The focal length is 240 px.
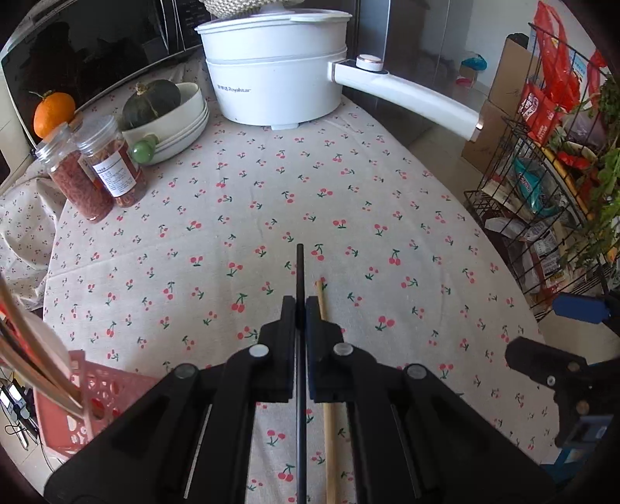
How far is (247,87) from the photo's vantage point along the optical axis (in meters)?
0.27

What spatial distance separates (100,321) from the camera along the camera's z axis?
182 millimetres

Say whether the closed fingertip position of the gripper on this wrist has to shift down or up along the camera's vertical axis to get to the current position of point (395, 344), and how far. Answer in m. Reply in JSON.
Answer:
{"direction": "down", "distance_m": 0.049}

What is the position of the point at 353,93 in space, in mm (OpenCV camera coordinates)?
(116, -325, 434)

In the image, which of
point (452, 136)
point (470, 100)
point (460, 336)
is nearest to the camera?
point (460, 336)

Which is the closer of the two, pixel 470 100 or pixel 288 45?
pixel 288 45

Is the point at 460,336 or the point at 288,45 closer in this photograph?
the point at 460,336

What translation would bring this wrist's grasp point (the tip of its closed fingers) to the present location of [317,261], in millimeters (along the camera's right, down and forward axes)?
(17, -19, 90)

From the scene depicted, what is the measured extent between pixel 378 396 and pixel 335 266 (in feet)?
0.55

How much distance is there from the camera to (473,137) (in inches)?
8.08

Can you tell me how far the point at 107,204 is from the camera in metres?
0.25

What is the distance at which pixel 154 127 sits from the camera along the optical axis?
0.802 ft

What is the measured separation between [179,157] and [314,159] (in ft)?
0.66

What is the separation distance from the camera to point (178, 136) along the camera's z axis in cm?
27.7

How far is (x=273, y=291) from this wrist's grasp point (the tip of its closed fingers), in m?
0.08

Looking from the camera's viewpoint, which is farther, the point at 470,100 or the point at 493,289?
the point at 470,100

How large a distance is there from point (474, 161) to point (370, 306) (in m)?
0.98

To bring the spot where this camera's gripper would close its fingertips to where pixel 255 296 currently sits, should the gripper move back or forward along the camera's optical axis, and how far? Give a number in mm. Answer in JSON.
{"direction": "forward", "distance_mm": 73}

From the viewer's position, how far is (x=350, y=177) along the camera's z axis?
0.28 meters

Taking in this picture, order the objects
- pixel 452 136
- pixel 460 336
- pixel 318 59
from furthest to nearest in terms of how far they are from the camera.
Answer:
pixel 452 136 > pixel 318 59 > pixel 460 336

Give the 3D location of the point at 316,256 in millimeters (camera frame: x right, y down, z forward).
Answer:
(15, 12, 223)

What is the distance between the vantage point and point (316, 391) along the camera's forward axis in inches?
2.43

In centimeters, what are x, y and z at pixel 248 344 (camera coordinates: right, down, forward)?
(-4.1, 8.2, 18.0)

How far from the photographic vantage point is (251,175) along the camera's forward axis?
282 mm

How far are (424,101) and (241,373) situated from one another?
12.07 inches

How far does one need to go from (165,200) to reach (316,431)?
0.975ft

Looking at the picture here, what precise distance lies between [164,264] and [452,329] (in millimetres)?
289
